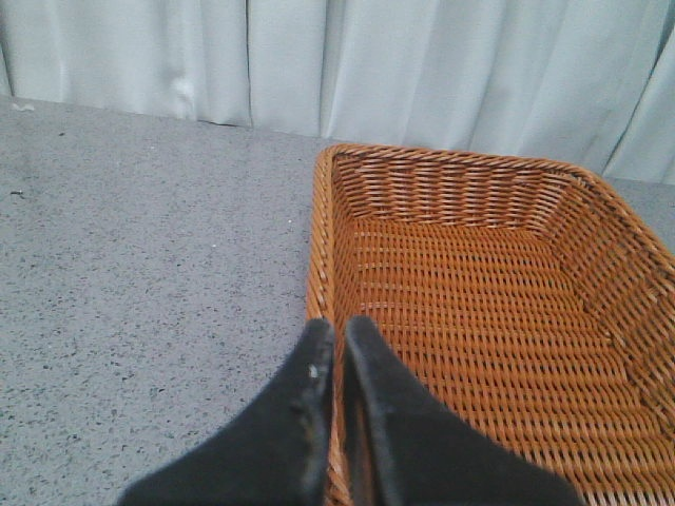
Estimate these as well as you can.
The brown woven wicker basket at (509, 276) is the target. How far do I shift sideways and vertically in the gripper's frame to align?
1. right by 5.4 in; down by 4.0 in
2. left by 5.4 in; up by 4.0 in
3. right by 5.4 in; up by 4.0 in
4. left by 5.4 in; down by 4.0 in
1
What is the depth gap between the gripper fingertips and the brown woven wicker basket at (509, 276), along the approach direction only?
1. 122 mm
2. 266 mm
2
